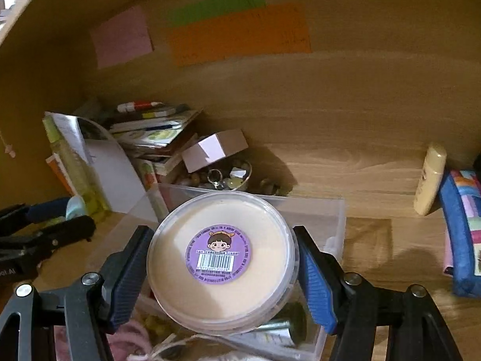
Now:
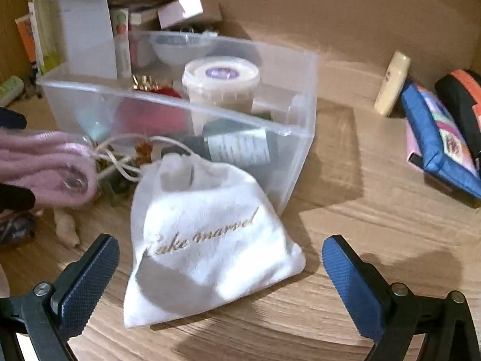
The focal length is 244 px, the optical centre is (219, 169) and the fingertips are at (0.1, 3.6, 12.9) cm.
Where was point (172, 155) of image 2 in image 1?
[213, 360]
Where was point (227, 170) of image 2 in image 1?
out of view
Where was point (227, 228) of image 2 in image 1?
out of view
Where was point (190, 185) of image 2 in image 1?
out of view
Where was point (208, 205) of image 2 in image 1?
out of view
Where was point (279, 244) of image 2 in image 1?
out of view
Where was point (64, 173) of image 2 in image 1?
[126, 347]
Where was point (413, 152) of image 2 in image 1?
[449, 266]
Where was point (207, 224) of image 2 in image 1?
out of view
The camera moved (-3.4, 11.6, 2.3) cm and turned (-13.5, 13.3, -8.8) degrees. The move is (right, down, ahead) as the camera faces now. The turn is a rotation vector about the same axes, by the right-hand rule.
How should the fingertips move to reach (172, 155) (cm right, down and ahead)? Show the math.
Same point in image 1: (213, 360)
Lens distortion: too large to triangulate
Estimated depth ~ 14.7 cm
Right of the camera = (x - centre x) * depth / focal length = (172 - 219) * 14.7 / 244 = -2.8 cm
Down from the camera = (y - centre y) * depth / focal length = (155 - 169) * 14.7 / 244 = -0.8 cm
From the fingertips = (right, down, depth) - fingertips = (-2.8, -0.8, 14.7) - (0.1, 3.6, 12.9) = (-2.9, -4.4, 1.8) cm
Between the fingers? no
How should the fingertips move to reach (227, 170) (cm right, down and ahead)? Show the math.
Same point in image 1: out of view, so can't triangulate
Estimated depth ~ 15.6 cm
Right of the camera = (x - centre x) * depth / focal length = (227 - 219) * 15.6 / 244 = 0.5 cm
Down from the camera = (y - centre y) * depth / focal length = (170 - 169) * 15.6 / 244 = 0.1 cm
From the fingertips = (right, down, depth) - fingertips = (0.5, 0.1, 15.6) - (0.1, 3.6, 12.9) = (0.4, -3.5, 2.7) cm
Between the fingers? no
